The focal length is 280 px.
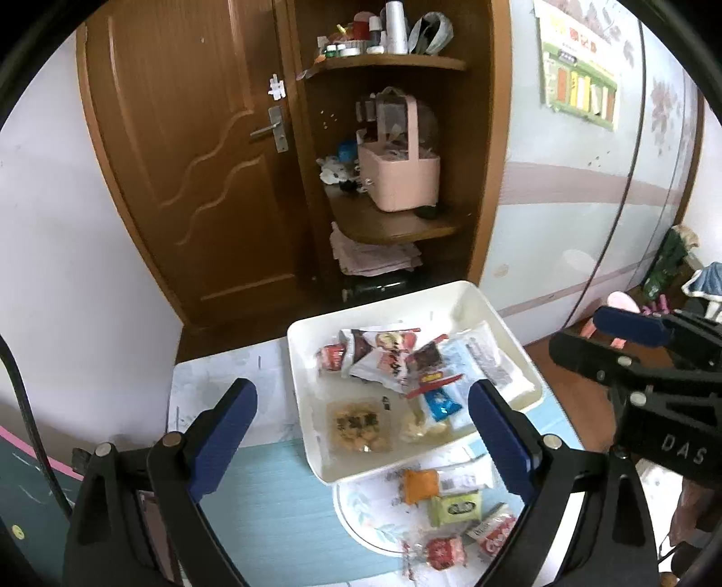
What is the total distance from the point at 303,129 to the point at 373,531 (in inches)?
45.53

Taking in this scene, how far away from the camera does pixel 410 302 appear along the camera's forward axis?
453 millimetres

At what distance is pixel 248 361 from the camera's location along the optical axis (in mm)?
478

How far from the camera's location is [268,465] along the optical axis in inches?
13.60

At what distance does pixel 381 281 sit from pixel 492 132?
64.2 centimetres

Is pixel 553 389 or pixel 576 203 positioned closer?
pixel 576 203

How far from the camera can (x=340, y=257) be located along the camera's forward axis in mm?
1002

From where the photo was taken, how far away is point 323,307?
1.46 meters

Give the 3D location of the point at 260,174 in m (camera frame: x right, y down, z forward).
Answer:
(-0.401, -0.528, 0.978)

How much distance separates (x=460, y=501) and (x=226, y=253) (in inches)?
50.38

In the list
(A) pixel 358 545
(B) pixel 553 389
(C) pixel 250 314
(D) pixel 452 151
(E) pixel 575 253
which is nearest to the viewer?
(A) pixel 358 545

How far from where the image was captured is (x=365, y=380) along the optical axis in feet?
1.41

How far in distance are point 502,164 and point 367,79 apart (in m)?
0.67

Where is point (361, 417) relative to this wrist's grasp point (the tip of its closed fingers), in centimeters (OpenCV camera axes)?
(0.3, 11.3, 21.8)

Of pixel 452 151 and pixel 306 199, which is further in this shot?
pixel 306 199

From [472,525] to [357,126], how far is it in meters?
1.19

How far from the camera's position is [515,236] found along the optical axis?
2.178 feet

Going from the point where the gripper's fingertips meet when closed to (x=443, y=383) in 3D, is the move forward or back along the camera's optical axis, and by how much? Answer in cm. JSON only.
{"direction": "forward", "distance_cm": 21.0}

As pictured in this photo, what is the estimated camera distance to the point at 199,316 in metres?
1.38

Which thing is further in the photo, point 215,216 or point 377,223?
point 215,216

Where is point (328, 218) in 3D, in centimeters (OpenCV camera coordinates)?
(-13.7, -38.5, 116.9)

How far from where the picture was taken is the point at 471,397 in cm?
10.5

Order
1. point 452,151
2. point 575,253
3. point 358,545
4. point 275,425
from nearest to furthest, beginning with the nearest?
point 358,545 < point 275,425 < point 452,151 < point 575,253

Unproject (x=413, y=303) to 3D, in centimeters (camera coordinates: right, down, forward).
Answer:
(9.0, -0.4, 45.7)

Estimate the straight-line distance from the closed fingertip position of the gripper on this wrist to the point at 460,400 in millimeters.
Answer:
259

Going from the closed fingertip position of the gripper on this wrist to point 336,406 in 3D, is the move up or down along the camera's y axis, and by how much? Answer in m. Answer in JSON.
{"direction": "down", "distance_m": 0.103}

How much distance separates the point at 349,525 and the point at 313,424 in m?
0.15
